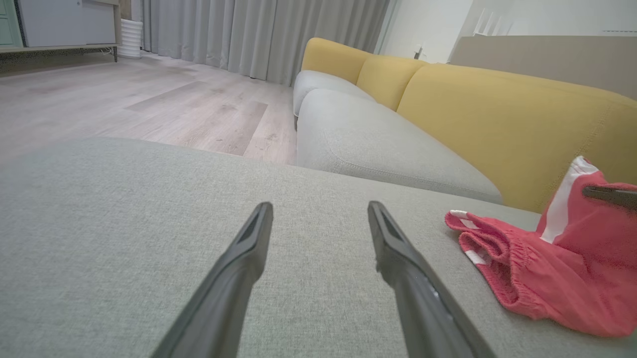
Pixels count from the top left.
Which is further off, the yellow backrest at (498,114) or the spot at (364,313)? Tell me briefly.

My answer is the yellow backrest at (498,114).

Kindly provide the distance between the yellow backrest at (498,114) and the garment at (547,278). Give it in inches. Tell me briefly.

roughly 32.3 in

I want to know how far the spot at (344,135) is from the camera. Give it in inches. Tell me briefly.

I'd estimate 27.6 in.

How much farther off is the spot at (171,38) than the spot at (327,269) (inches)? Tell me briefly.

The spot at (171,38) sits 109.6 in further back.

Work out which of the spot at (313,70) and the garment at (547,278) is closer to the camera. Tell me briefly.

The garment at (547,278) is nearer.

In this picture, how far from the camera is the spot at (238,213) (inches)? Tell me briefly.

It's roughly 9.7 in from the lens.

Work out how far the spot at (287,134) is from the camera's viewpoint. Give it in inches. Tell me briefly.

64.6 in or so.

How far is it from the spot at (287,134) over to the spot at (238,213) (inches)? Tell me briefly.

57.3 in

